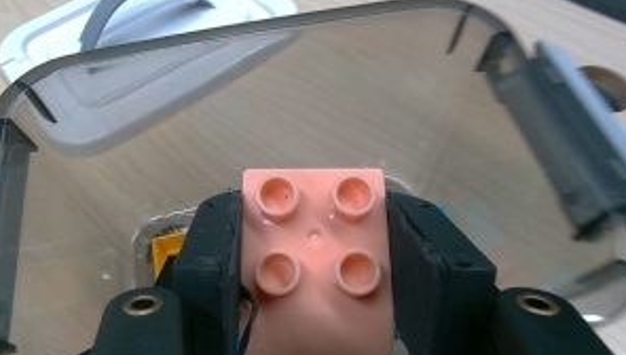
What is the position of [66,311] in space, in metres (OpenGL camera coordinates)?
(-0.116, -0.063, -0.204)

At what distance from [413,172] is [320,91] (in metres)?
0.097

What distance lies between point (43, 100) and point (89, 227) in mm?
81

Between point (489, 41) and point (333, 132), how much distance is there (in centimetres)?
10.4

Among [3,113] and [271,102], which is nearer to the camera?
[3,113]

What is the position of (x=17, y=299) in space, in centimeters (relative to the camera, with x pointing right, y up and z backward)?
(-11.6, -4.8, -16.8)

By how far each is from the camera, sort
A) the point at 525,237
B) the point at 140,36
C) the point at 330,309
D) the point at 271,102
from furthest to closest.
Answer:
the point at 140,36, the point at 271,102, the point at 525,237, the point at 330,309

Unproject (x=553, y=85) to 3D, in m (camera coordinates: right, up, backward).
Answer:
(0.105, 0.040, -0.212)

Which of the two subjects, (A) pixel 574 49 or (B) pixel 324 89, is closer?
(B) pixel 324 89

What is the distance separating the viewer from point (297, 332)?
0.089 m

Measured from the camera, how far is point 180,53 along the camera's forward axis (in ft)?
0.716

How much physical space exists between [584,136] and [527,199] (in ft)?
0.118

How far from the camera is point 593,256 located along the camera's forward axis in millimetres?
172

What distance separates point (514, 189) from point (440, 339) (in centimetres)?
16.8

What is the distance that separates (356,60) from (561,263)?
0.136 meters

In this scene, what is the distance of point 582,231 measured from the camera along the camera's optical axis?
181mm

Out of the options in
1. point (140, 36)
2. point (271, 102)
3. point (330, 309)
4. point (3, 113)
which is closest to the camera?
point (330, 309)

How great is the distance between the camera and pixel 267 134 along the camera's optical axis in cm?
28.5

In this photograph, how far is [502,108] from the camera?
223mm

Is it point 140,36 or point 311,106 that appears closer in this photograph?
point 311,106

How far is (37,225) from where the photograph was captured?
0.196 metres

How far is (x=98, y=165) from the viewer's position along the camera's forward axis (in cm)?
25.4

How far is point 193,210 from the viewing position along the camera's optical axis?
312 millimetres
